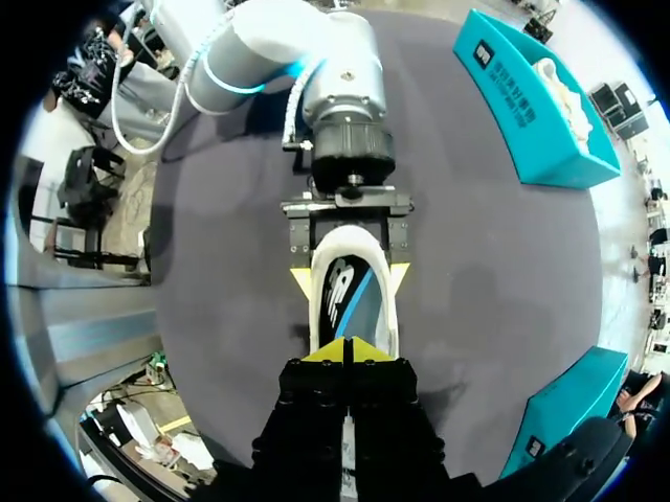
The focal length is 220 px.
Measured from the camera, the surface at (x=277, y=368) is 25 centimetres away.
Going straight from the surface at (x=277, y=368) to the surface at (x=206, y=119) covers 43 centimetres.
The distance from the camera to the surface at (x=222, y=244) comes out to 26 centimetres.
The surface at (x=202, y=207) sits 27 centimetres from the camera.
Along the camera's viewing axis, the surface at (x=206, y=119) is 28 centimetres out.
